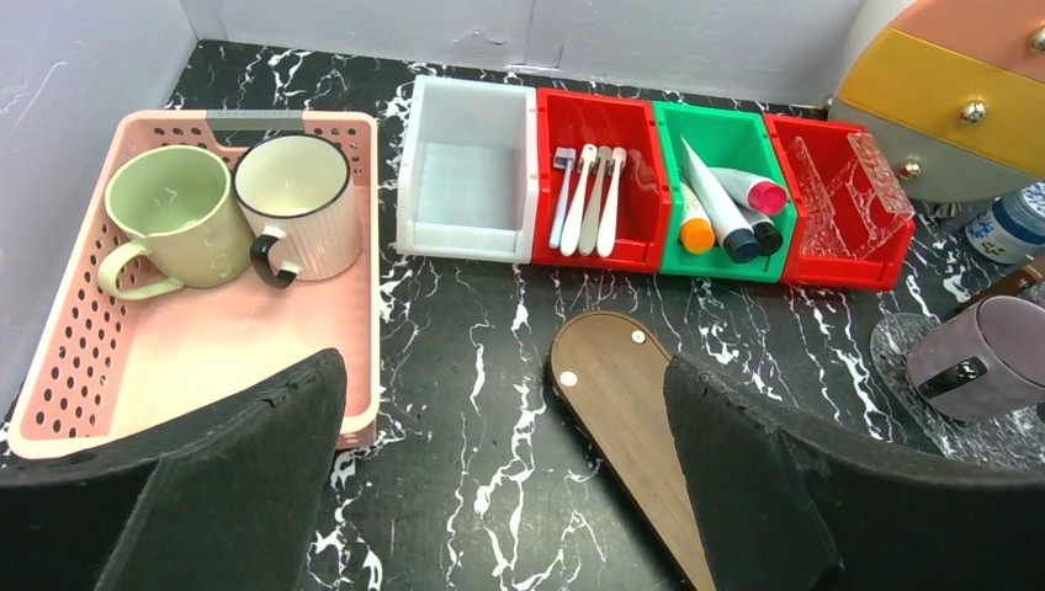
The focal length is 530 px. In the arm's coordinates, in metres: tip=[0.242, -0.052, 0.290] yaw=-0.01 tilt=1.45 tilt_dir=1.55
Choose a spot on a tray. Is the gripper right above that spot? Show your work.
Tray: at (136, 360)
Spot straight below the gripper: (460, 533)
Error right in the picture ≈ -0.261 m
Error up in the picture ≈ 0.117 m
Picture right, in the arm's axes = (cos(yaw), sin(yaw)) = (cos(-0.01), sin(-0.01)) = (1.000, -0.010)
Picture up, in the arm's axes = (-sin(yaw), cos(yaw)) = (0.010, 1.000)
Move = error right × picture right + error up × picture up = -0.261 × (1.000, -0.010) + 0.117 × (0.010, 1.000) = (-0.260, 0.120) m
Goal = tip + move = (0.242, -0.052) + (-0.260, 0.120) = (-0.018, 0.068) m
Length of the move = √((-0.260)² + 0.120²) = 0.286 m
Lined up (within 0.02 m)? 0.286 ≥ 0.02, so no
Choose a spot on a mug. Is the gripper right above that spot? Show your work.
Mug: at (171, 208)
Spot straight below the gripper: (460, 533)
Error right in the picture ≈ -0.250 m
Error up in the picture ≈ 0.228 m
Picture right, in the arm's axes = (cos(yaw), sin(yaw)) = (cos(-0.01), sin(-0.01)) = (1.000, -0.010)
Picture up, in the arm's axes = (-sin(yaw), cos(yaw)) = (0.010, 1.000)
Move = error right × picture right + error up × picture up = -0.250 × (1.000, -0.010) + 0.228 × (0.010, 1.000) = (-0.248, 0.231) m
Goal = tip + move = (0.242, -0.052) + (-0.248, 0.231) = (-0.006, 0.179) m
Length of the move = √((-0.248)² + 0.231²) = 0.339 m
Lined up (within 0.02 m)? 0.339 ≥ 0.02, so no
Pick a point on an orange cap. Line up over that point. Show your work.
Orange cap: at (694, 233)
Spot straight below the gripper: (460, 533)
Error right in the picture ≈ 0.189 m
Error up in the picture ≈ 0.240 m
Picture right, in the arm's axes = (cos(yaw), sin(yaw)) = (cos(-0.01), sin(-0.01)) = (1.000, -0.010)
Picture up, in the arm's axes = (-sin(yaw), cos(yaw)) = (0.010, 1.000)
Move = error right × picture right + error up × picture up = 0.189 × (1.000, -0.010) + 0.240 × (0.010, 1.000) = (0.191, 0.238) m
Goal = tip + move = (0.242, -0.052) + (0.191, 0.238) = (0.433, 0.186) m
Length of the move = √(0.191² + 0.238²) = 0.305 m
Already lined up (within 0.02 m)? 0.305 ≥ 0.02, so no
